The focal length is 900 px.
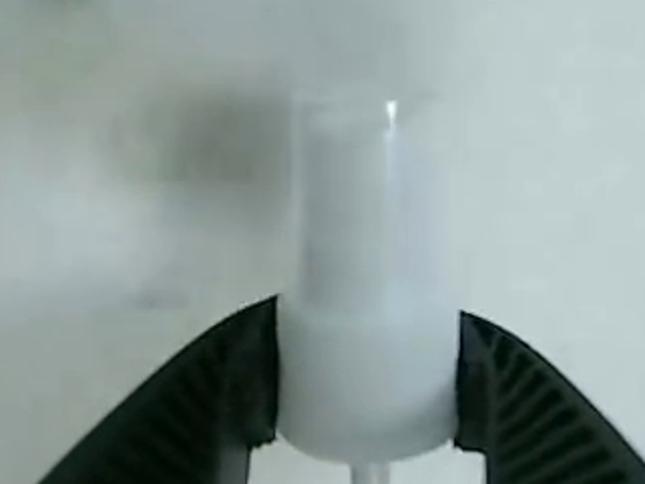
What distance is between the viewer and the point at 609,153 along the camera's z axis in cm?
14.2

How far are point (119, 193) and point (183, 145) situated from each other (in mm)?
13

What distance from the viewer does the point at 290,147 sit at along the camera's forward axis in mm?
144

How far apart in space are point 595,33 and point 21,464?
121 millimetres

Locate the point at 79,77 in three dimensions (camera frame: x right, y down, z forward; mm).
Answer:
(-36, -25, 140)

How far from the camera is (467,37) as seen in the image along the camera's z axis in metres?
0.14

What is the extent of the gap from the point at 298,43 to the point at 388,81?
1.5 centimetres

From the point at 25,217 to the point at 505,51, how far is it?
0.262 feet

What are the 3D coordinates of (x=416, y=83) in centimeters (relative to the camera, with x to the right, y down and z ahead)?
(1.5, -2.5, 13.9)

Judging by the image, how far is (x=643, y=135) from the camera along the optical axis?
0.14 meters

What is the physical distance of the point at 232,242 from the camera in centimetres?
14.9

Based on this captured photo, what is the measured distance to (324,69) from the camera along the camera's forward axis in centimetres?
13.9

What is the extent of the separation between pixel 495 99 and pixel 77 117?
0.211 feet

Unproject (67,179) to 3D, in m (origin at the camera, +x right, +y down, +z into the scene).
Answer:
(-0.040, -0.010, 0.146)

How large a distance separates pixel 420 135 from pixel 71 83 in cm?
5.4

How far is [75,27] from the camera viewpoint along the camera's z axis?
138 millimetres

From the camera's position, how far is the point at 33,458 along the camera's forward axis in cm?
16.3

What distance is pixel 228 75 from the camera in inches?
5.50
